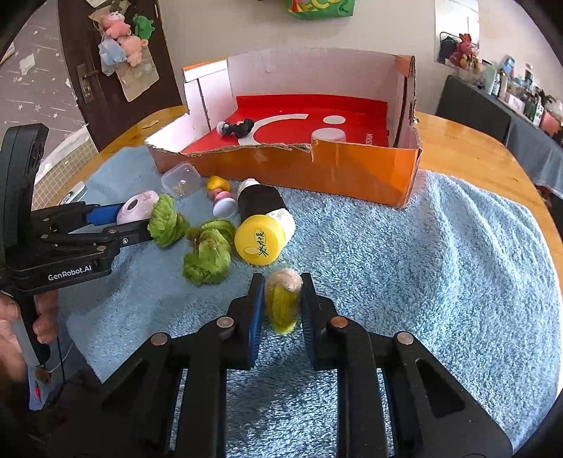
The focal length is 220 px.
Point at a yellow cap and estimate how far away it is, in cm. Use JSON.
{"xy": [262, 229], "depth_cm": 12.5}
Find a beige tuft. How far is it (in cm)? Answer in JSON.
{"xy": [283, 303], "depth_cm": 10.3}
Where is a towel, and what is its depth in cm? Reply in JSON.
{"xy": [422, 264], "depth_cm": 12.0}
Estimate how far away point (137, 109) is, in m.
1.057
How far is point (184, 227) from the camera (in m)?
0.160
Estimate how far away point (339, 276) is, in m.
0.127
